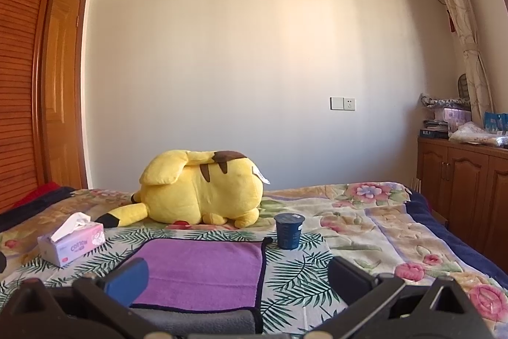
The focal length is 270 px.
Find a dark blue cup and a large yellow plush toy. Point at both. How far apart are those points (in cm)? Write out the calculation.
Dark blue cup: at (288, 222), depth ≈ 56.9 cm
Large yellow plush toy: at (183, 185), depth ≈ 78.1 cm
Difference in the image plane ≈ 27.8 cm
Depth difference = 78.1 − 56.9 = 21.2 cm
Total distance = √(difference in the image plane² + depth difference²) = √(27.8² + 21.2²) = 35.0 cm
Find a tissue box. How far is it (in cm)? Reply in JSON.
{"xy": [79, 242], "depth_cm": 52.7}
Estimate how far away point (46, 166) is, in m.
0.919
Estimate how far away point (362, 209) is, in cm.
84.1
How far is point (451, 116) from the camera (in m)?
1.236
